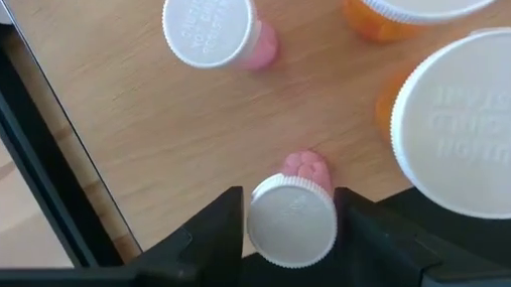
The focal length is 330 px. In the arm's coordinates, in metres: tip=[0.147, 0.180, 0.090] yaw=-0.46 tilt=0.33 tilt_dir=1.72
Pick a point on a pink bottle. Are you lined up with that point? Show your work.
Pink bottle: pixel (289, 224)
Going straight down, the gripper lands at: (290, 201)
Error right in the picture ≈ 0.001 m
Error up in the picture ≈ -0.003 m
Picture right, in the arm's axes = (cos(yaw), sin(yaw)) = (cos(-0.46), sin(-0.46)) = (0.896, -0.444)
Picture up, in the arm's axes = (-sin(yaw), cos(yaw)) = (0.444, 0.896)
Move = error right · picture right + error up · picture up = 0.001 · (0.896, -0.444) + (-0.003) · (0.444, 0.896) = (0.000, -0.003) m
New position = tip + move = (0.147, 0.180) + (0.000, -0.003) = (0.147, 0.177) m
Distance to move = √(0.000² + (-0.003)²) = 0.003 m
Lined up (within 0.02 m)? 0.003 < 0.02, so yes
